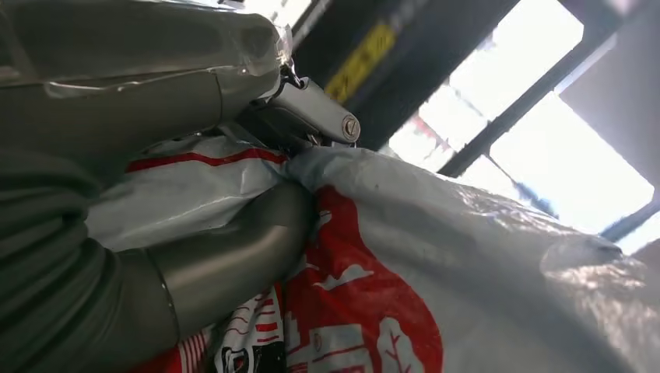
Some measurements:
measured depth of the point at (355,108)	361 millimeters
